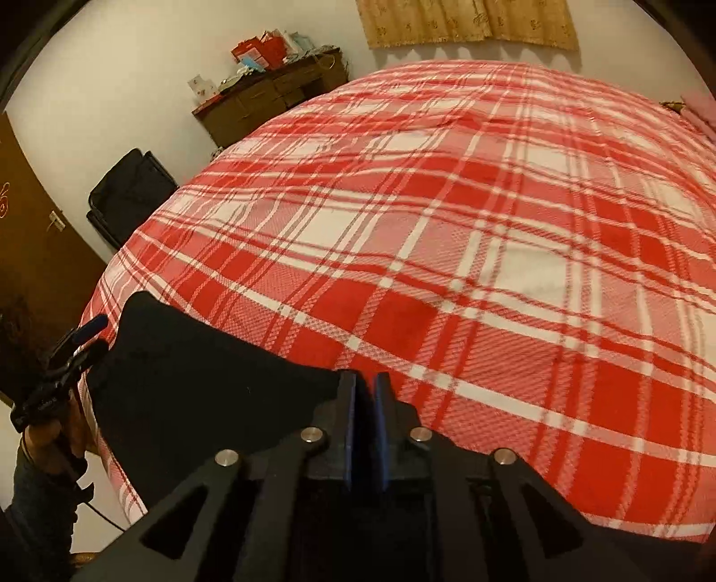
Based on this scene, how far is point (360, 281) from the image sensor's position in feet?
0.534

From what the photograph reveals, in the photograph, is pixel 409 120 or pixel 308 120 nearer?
pixel 409 120

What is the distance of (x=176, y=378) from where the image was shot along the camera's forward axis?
14.7 cm

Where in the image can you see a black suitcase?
[130,193]

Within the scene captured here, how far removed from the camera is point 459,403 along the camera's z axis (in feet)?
0.360

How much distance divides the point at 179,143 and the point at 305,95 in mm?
1017

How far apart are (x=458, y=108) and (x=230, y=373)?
42.4 cm

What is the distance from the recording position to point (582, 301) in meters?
0.112

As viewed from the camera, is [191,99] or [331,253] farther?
[191,99]

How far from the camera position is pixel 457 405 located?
10.9cm

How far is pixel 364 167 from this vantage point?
24.9 cm

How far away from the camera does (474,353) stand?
0.392ft

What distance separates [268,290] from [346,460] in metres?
0.143

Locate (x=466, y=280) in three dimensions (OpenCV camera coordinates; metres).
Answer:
(0.058, -0.015, 0.143)

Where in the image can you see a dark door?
[31,224]

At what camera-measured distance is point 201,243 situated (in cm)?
26.1

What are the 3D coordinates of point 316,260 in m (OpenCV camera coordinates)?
(-0.030, -0.032, 0.187)

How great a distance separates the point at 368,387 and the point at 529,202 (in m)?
0.169

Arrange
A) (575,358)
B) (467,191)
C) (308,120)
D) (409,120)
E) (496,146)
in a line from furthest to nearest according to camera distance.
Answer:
(308,120)
(409,120)
(496,146)
(467,191)
(575,358)
